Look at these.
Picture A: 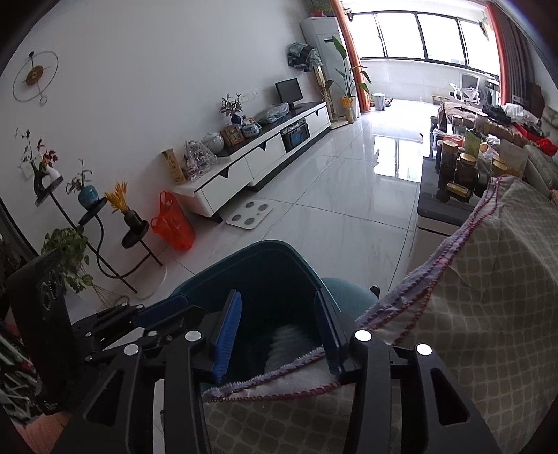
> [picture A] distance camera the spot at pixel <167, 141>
129 centimetres
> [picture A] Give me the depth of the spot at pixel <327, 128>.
230 centimetres
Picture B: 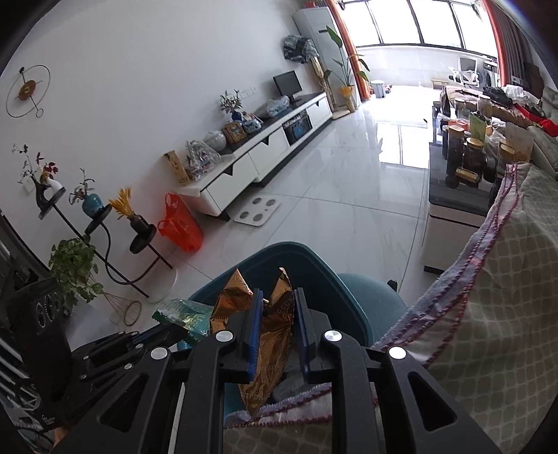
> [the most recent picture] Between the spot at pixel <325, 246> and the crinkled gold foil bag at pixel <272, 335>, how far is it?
98 centimetres
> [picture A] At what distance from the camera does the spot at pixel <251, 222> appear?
141 centimetres
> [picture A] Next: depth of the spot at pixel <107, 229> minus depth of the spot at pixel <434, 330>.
99 centimetres
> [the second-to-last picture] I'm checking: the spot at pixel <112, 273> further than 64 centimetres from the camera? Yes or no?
yes
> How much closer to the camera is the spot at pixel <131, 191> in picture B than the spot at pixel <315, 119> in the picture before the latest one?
85 centimetres
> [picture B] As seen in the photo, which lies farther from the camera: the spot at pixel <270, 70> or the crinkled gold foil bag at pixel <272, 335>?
the spot at pixel <270, 70>
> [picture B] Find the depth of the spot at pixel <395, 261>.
85 centimetres
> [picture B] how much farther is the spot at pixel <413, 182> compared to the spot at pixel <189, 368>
108 centimetres
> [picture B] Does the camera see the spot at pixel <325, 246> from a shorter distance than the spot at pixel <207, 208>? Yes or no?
yes
